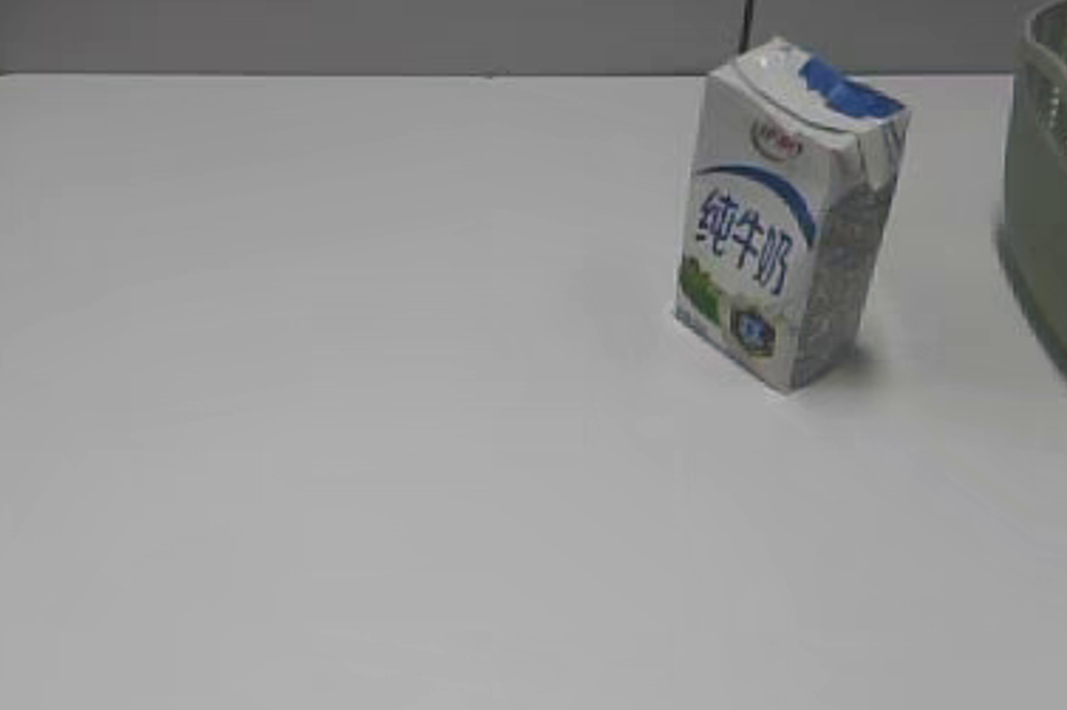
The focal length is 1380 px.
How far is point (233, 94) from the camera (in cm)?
67.1
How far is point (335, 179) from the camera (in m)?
0.622
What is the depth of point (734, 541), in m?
0.472
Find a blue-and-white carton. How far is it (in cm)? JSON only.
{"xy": [796, 148], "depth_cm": 46.1}
